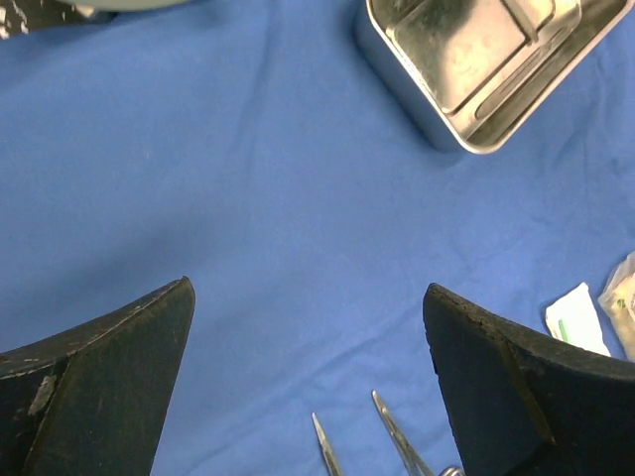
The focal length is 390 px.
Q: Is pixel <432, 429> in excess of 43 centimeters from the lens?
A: No.
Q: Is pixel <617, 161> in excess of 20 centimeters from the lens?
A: Yes.
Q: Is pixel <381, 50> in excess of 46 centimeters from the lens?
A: No.
